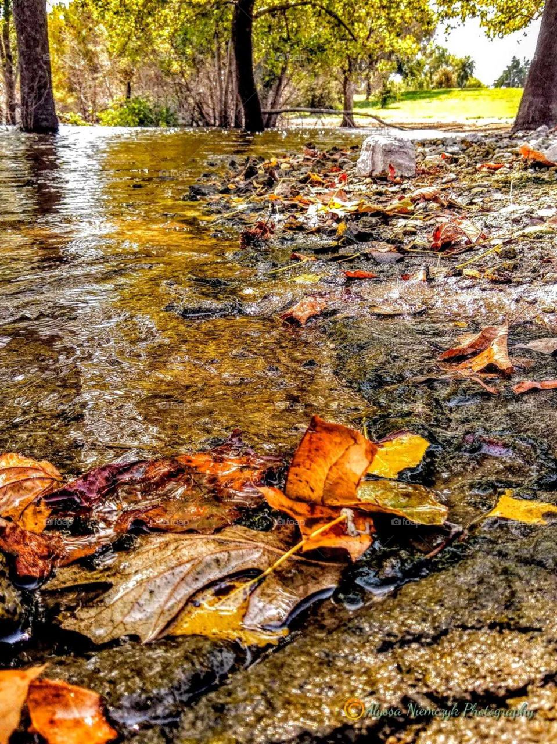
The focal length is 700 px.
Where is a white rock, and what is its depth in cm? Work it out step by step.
Location: (387, 156)
Opposite edges: (358, 158), (415, 156)
Size in pixels = sqrt((415 - 358)**2 + (158 - 156)**2) = 57 px
Actual size ~ 24.0 cm
Depth = focal length * actual size / size in pixels = 700 * 24.0 / 57 = 294.7 cm
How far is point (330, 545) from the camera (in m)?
1.25
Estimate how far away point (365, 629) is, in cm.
121.1
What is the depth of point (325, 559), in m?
1.25
